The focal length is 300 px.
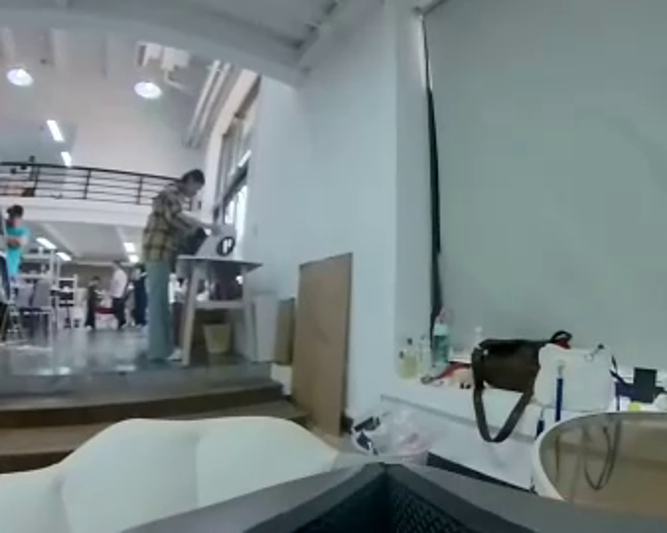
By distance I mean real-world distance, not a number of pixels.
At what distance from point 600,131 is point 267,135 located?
2.85 metres

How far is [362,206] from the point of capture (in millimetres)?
1536

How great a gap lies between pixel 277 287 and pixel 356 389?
1.22 m

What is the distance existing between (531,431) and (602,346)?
326 millimetres

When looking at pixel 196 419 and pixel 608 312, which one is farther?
pixel 196 419

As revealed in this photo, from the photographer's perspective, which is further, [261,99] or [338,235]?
[261,99]

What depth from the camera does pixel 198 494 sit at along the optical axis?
1.176 ft

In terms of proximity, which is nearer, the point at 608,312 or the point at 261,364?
the point at 608,312

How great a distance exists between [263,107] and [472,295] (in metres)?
3.18

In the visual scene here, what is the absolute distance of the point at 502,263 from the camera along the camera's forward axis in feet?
3.59

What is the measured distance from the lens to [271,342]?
214.4cm

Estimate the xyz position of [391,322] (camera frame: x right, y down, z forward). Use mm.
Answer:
(250, 242, 1256)

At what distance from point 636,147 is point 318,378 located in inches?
70.86

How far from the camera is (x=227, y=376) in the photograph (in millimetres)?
1910

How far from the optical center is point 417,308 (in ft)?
4.31

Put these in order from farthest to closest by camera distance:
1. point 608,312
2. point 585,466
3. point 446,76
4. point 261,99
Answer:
1. point 261,99
2. point 446,76
3. point 608,312
4. point 585,466

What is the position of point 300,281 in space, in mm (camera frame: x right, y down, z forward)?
(-220, 97, 2018)

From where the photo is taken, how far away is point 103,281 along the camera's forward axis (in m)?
4.93

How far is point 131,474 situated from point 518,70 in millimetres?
1774

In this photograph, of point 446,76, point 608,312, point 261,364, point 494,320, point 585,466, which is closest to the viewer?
point 585,466

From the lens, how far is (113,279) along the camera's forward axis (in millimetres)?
5007

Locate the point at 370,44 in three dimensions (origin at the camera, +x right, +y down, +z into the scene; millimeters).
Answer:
(180, -1369, 1657)

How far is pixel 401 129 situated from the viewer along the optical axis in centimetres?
139.8
